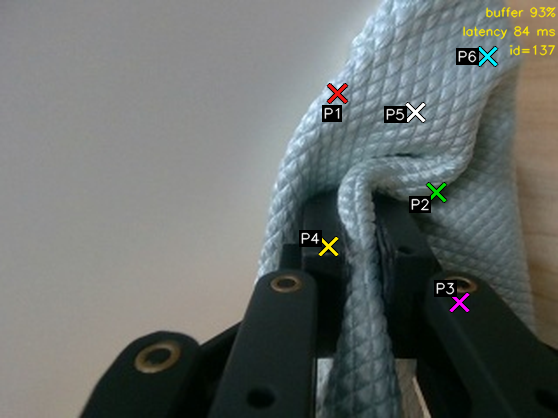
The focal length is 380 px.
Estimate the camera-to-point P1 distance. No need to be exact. 3 inches.
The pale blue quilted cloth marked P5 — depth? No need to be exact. 4 inches.
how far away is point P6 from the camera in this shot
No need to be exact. 3 inches.
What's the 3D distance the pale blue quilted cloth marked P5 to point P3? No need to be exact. 2 inches.
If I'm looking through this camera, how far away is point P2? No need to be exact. 4 inches.
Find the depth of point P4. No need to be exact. 3 inches.
